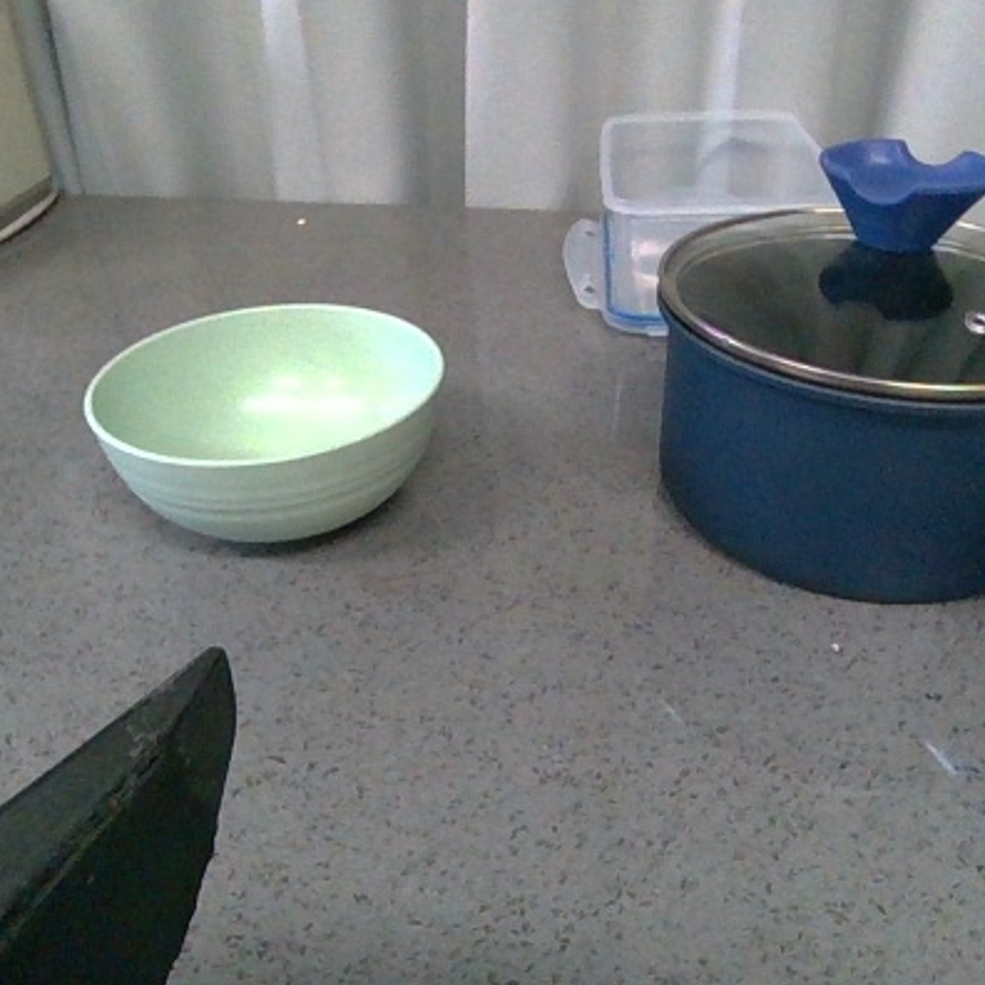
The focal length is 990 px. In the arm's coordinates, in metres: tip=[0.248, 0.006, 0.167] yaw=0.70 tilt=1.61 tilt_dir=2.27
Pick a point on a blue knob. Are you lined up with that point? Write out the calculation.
Blue knob: pixel (901, 200)
Going straight down, the gripper lands: below the image
Error right in the image ≈ 0.114 m
Error up in the image ≈ 0.258 m
Image right, in the arm's axes = (cos(yaw), sin(yaw)) = (cos(0.70), sin(0.70)) = (0.765, 0.644)
Image up, in the arm's axes = (-sin(yaw), cos(yaw)) = (-0.644, 0.765)
Move = error right × image right + error up × image up = 0.114 × (0.765, 0.644) + 0.258 × (-0.644, 0.765) = (-0.079, 0.271) m
Goal = tip + move = (0.248, 0.006) + (-0.079, 0.271) = (0.169, 0.277) m
Distance to move = √((-0.079)² + 0.271²) = 0.282 m
Lined up (within 0.02 m)? 0.282 ≥ 0.02, so no
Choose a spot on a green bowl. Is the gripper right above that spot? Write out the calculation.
Green bowl: pixel (267, 424)
Going straight down, the gripper lands: below the image
Error right in the image ≈ -0.135 m
Error up in the image ≈ 0.320 m
Image right, in the arm's axes = (cos(yaw), sin(yaw)) = (cos(0.70), sin(0.70)) = (0.765, 0.644)
Image up, in the arm's axes = (-sin(yaw), cos(yaw)) = (-0.644, 0.765)
Move = error right × image right + error up × image up = -0.135 × (0.765, 0.644) + 0.320 × (-0.644, 0.765) = (-0.309, 0.158) m
Goal = tip + move = (0.248, 0.006) + (-0.309, 0.158) = (-0.061, 0.164) m
Distance to move = √((-0.309)² + 0.158²) = 0.347 m
Lined up (within 0.02 m)? 0.347 ≥ 0.02, so no
